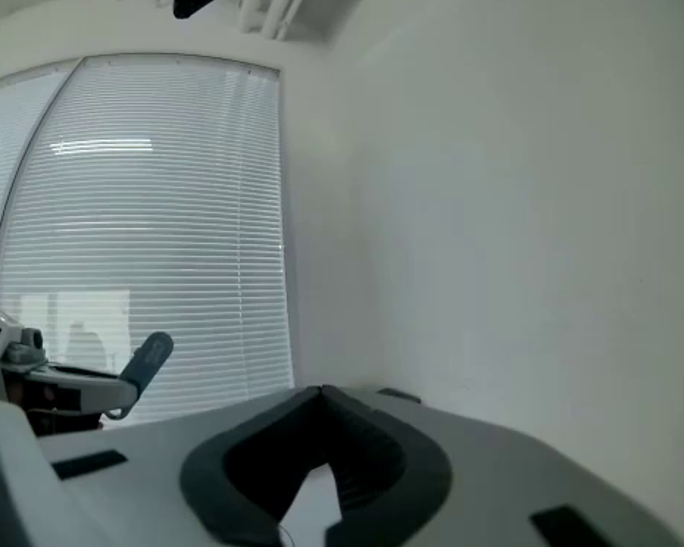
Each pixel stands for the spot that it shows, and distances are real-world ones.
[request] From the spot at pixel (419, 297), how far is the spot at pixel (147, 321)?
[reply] Approximately 80.5 centimeters
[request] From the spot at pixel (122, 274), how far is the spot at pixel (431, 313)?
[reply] Approximately 91.9 centimeters
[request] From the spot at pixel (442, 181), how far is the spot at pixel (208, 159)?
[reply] Approximately 78.5 centimeters
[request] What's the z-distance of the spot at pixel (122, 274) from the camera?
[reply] Approximately 49.9 centimeters
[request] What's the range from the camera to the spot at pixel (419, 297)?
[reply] Approximately 61.0 centimeters
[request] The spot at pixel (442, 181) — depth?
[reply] Approximately 53.9 centimeters
